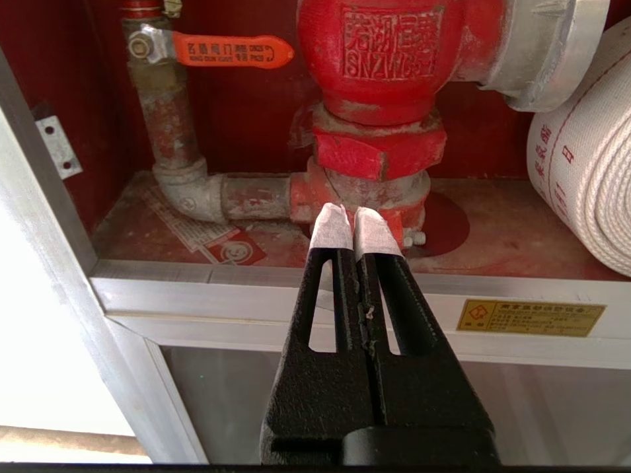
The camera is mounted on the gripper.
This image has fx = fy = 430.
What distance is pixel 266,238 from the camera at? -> 347 millimetres
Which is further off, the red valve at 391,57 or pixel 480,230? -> pixel 480,230
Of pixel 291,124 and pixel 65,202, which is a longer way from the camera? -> pixel 291,124
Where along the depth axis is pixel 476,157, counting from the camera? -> 398 millimetres
